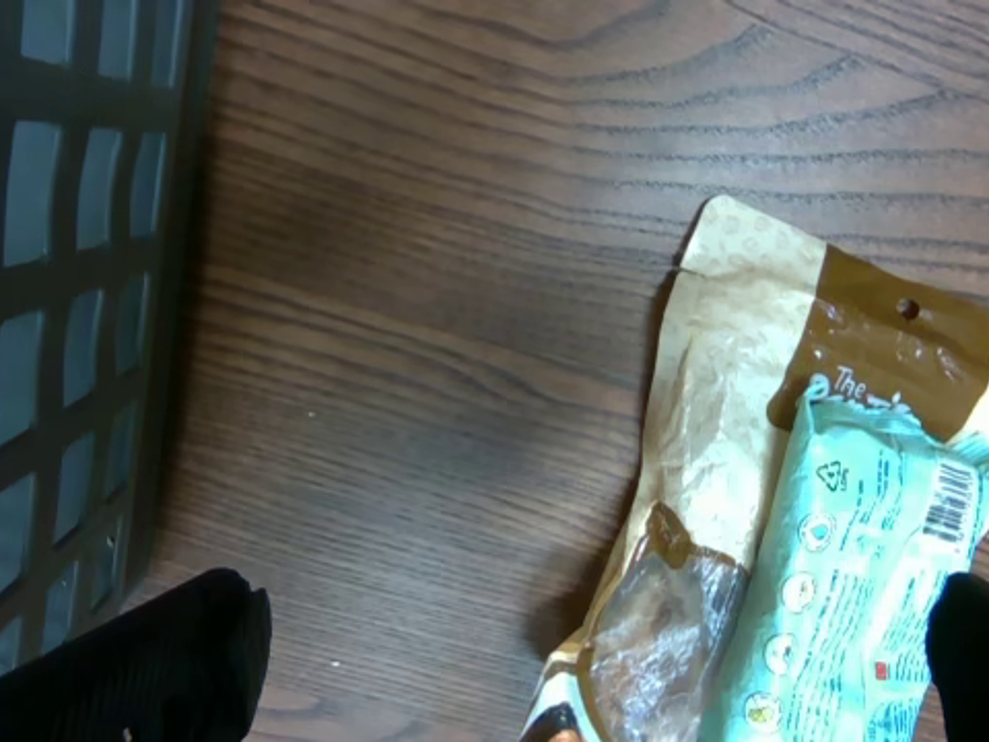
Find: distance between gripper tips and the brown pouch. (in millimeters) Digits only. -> 146
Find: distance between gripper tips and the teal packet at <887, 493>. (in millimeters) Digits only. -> 145
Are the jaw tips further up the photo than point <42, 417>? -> no
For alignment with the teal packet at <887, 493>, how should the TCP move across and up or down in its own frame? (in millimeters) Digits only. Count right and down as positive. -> [96, 51]
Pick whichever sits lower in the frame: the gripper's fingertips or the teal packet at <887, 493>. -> the gripper's fingertips
